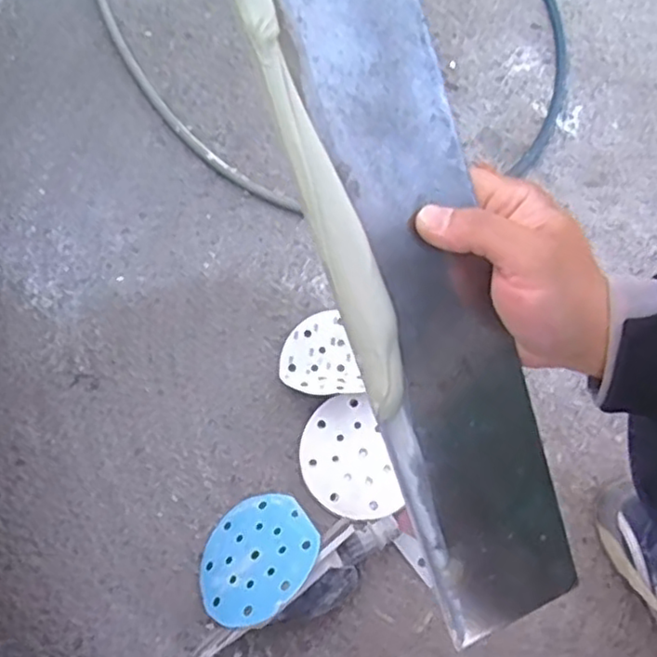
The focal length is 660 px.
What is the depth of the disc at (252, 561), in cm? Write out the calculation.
Opposite edges: (259, 495), (259, 625)
Actual span: about 13.8 cm
Span in the image = 625 - 495 = 130 px
Distance = focal length * actual span / span in the image = 660 * 13.8 / 130 = 70.1 cm
